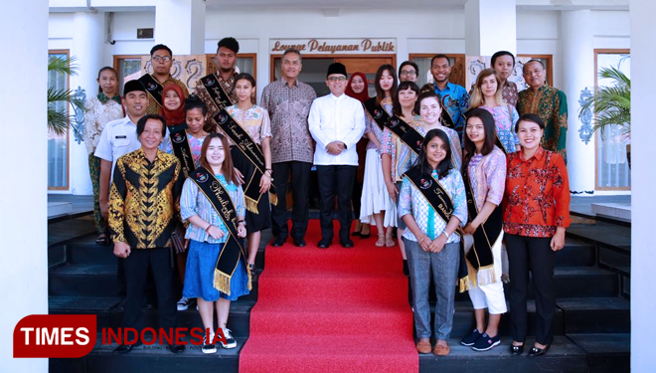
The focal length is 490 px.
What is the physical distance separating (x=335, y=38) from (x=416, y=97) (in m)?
4.36

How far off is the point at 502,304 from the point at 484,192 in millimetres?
679

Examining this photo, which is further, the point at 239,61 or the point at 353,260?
the point at 239,61

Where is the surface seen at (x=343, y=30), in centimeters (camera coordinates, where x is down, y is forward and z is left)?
(-238, 748, -24)

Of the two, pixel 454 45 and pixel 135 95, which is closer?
pixel 135 95

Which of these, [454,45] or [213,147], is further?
[454,45]

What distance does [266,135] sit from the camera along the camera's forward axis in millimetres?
3562

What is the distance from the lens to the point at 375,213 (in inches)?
153

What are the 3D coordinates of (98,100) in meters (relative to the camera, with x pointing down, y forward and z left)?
(-0.74, 4.25, 1.99)

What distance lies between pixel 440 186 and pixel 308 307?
1225 millimetres

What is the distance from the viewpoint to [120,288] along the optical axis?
11.4ft

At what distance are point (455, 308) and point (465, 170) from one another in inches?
36.0

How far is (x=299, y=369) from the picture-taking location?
2.80 meters

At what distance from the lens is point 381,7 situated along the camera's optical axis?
7297mm

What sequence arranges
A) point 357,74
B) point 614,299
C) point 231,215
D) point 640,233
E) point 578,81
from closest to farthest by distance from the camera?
point 640,233, point 231,215, point 614,299, point 357,74, point 578,81

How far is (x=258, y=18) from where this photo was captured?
7.48m

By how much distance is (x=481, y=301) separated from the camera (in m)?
2.99

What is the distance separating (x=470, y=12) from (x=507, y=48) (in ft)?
2.44

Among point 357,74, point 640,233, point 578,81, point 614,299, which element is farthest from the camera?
point 578,81

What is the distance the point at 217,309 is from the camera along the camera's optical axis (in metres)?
2.98

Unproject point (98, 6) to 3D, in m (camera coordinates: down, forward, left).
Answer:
(-2.63, 7.17, 3.35)

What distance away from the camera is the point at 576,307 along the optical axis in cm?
325

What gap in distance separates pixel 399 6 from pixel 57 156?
5.89 m
